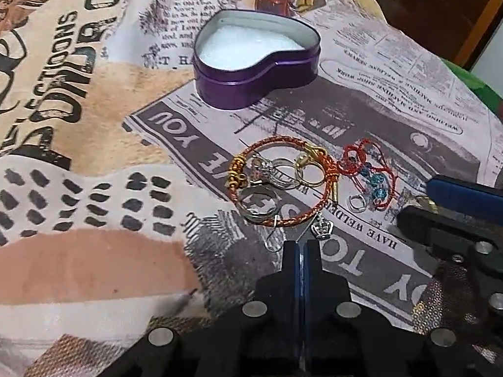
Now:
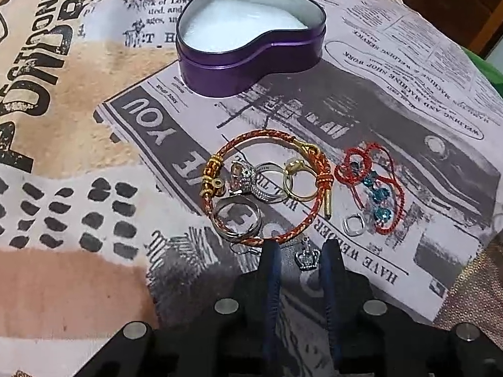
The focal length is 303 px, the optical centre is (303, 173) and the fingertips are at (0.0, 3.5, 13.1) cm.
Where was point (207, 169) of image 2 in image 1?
[232, 165]
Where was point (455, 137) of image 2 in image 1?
[437, 133]
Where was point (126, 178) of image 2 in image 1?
[159, 173]
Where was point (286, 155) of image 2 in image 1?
[295, 152]
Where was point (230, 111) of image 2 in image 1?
[244, 120]
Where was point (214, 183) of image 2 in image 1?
[239, 176]
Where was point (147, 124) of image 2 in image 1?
[173, 131]
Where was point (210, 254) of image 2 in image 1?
[238, 232]
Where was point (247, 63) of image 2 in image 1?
[256, 79]
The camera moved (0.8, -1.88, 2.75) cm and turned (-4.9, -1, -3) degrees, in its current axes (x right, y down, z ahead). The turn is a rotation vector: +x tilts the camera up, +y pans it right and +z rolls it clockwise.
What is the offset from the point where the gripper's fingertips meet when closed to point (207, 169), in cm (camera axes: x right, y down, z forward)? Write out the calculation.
Match in image 1: (232, 165)
Lens distortion: small
Without the rotation = (232, 165) rotated by (4.9, 1, 3) degrees = (238, 135)
Shift in y = 135 - 169 = -34 px
Pixels from centre = 135 - 173 = -38 px
Depth = (focal length * move down - pixels from centre * move ahead) / shift = (303 * (-1.88) - (-38) * 2.75) / (-34) = (-569.64 - (-104.5)) / (-34) = -465.14 / (-34) = 13.7 cm
Right of the camera ≈ -4.5 cm
Down from the camera ≈ -0.2 cm
From the fingertips = (right, down, depth) - fingertips = (-4.5, -0.2, 13.7) - (0.0, 3.5, 13.1) = (-4.5, -3.7, 0.6) cm
Between the fingers? no
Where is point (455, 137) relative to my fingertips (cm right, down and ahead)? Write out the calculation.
Match in image 1: (437, 133)
Lens distortion: large, but it has little effect on this depth
Without the rotation = (437, 133) rotated by (4.9, 1, 3) degrees = (448, 113)
Shift in y = 113 - 137 = -24 px
Pixels from centre = 113 - 173 = -60 px
Depth = (focal length * move down - pixels from centre * move ahead) / shift = (303 * (-1.88) - (-60) * 2.75) / (-24) = (-569.64 - (-165)) / (-24) = -404.64 / (-24) = 16.9 cm
Right of the camera ≈ 9.4 cm
Down from the camera ≈ -2.3 cm
From the fingertips = (right, down, depth) - fingertips = (9.4, -2.3, 16.9) - (0.0, 3.5, 13.1) = (9.4, -5.8, 3.8) cm
Between the fingers? no
